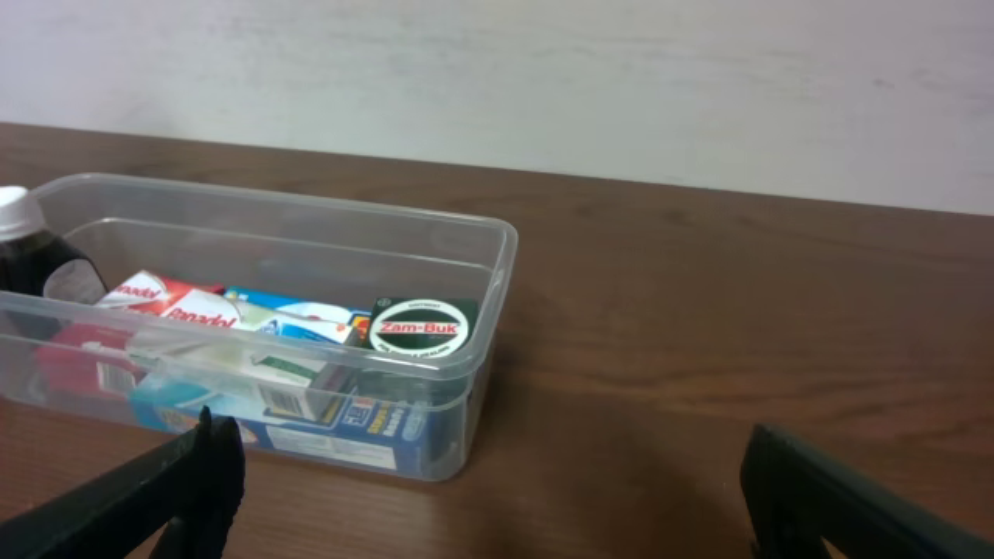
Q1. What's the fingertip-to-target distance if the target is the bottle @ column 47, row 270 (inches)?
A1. 13.5 inches

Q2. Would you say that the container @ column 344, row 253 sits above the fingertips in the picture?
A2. yes

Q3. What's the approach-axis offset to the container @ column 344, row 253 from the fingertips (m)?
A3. 0.251 metres

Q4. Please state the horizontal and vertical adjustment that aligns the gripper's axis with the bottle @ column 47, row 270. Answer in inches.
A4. 10.7 inches to the left / 2.0 inches down

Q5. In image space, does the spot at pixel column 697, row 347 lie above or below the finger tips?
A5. above

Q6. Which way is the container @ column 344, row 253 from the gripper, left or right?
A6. left

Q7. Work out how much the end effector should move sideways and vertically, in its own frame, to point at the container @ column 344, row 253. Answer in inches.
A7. 4.1 inches to the left / 2.3 inches down

